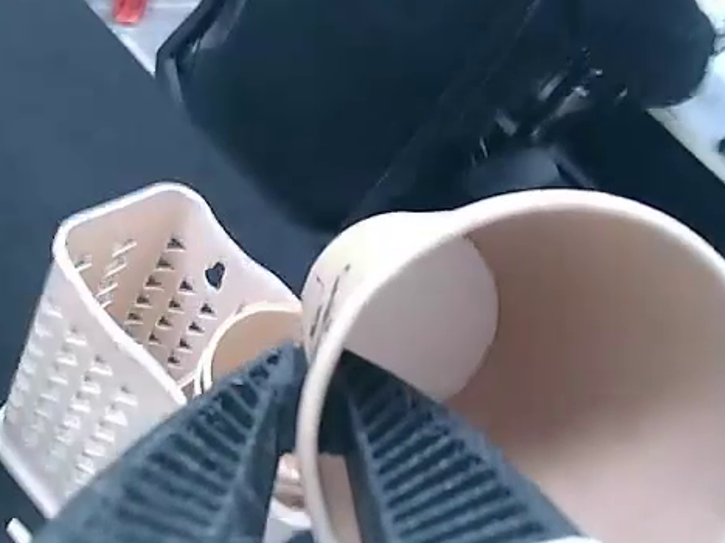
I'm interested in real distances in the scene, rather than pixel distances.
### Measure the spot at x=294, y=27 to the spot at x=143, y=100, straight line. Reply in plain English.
Best guess: 303 mm.

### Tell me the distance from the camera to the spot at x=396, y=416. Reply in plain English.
Roughly 106 mm.

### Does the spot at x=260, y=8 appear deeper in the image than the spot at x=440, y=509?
Yes

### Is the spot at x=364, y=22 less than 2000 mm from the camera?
Yes

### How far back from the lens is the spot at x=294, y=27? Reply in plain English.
Estimated at 786 mm.

